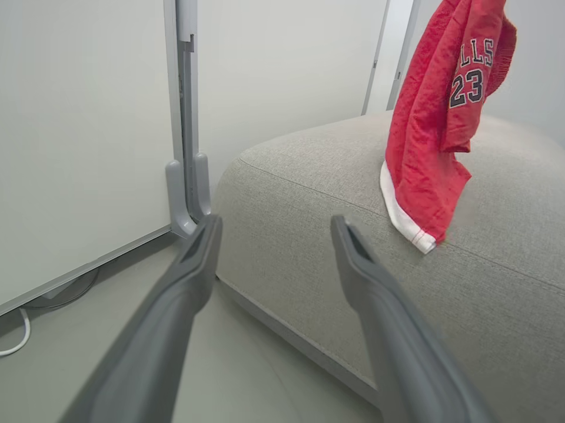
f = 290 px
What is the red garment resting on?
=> It is draped over a rounded piece of furniture covered in grey fabric.
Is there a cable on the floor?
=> Yes, at the lower left.
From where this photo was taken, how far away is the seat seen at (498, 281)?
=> about 25.7cm
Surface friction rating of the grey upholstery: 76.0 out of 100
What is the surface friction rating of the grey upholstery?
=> The surface friction rating of the grey upholstery is 76.0 out of 100.
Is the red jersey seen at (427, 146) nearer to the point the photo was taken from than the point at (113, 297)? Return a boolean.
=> true
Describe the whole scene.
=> A red garment with the number 23 hangs over a large, rounded grey upholstered piece. White panels with grey metal edges stand behind it and to the left, on a plain greyish floor with a cable at the lower left. Two grey gripper fingers reach in from the bottom of the view.
